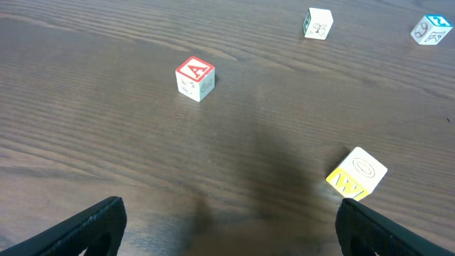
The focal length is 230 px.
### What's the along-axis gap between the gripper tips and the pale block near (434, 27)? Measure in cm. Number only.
27.9

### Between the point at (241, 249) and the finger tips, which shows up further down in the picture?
the point at (241, 249)

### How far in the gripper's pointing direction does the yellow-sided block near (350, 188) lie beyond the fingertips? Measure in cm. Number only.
7.8

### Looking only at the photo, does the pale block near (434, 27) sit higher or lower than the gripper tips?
higher

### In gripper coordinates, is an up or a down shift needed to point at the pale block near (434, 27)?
up

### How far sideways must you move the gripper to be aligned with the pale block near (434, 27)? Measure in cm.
right: 28.5

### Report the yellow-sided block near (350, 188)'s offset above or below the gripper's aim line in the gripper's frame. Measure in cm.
down: 5.6

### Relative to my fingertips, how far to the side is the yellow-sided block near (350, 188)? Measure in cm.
right: 10.1

